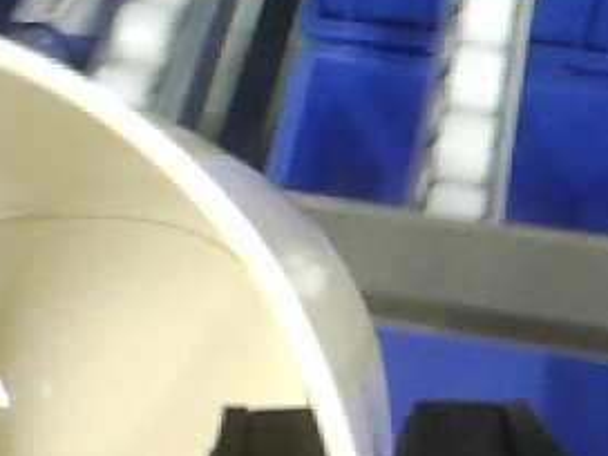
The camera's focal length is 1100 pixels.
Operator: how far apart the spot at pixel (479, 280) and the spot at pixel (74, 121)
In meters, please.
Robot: 0.325 meters
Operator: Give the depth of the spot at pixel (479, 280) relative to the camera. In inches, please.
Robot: 17.8 inches
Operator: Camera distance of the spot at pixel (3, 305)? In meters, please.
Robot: 0.175 meters
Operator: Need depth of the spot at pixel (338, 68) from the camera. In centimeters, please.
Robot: 97.0 centimeters
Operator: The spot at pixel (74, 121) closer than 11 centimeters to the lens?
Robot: No
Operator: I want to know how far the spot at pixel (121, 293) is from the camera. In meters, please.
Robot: 0.176 meters
